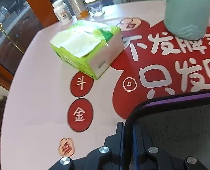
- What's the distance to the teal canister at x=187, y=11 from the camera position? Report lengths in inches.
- That's 7.0 inches.
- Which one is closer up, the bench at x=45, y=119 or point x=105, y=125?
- point x=105, y=125
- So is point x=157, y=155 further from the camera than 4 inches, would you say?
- no
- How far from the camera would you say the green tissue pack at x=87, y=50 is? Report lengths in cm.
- The depth is 20.6 centimetres.
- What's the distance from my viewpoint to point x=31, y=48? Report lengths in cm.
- Depth: 42.9 centimetres.
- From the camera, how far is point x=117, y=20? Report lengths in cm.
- Roughly 34.1 centimetres from the viewpoint.
